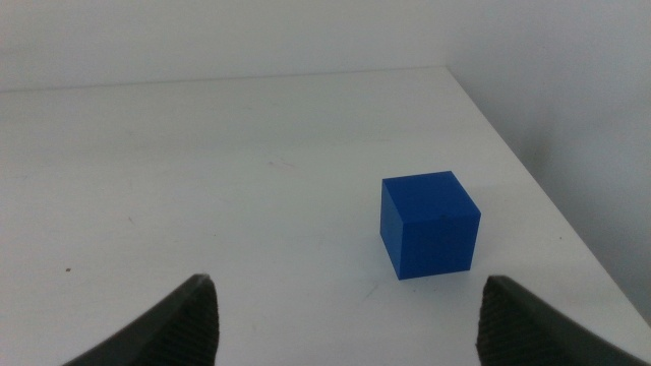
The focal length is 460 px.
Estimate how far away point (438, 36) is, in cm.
61.4
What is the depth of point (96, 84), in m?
0.612
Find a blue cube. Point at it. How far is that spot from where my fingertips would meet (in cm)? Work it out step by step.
Where the fingertips would meet: pixel (351, 304), depth ≈ 11.9 cm
Blue cube: pixel (430, 214), depth ≈ 28.7 cm
Ahead = object depth - fingertip depth = 28.7 - 11.9 = 16.8 cm
Right of the fingertips ≈ 5.9 cm
Down from the fingertips ≈ -1.2 cm
Total distance = √(ahead² + right² + down²) = √(16.8² + 5.9² + (-1.2)²) = 17.8 cm
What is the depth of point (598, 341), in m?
0.084
